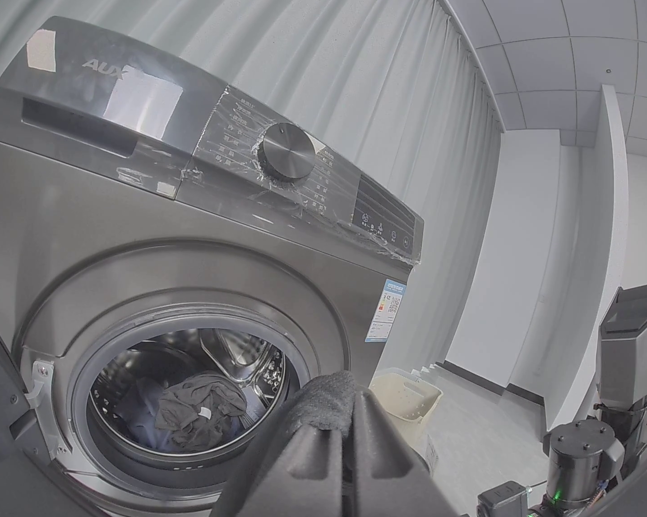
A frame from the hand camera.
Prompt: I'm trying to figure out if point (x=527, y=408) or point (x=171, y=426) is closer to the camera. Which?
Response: point (x=171, y=426)

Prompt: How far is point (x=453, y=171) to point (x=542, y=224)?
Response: 1.35 m

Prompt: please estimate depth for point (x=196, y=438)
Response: 0.33 m

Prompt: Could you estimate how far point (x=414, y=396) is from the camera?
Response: 0.87 m

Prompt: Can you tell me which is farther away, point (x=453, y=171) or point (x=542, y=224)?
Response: point (x=542, y=224)

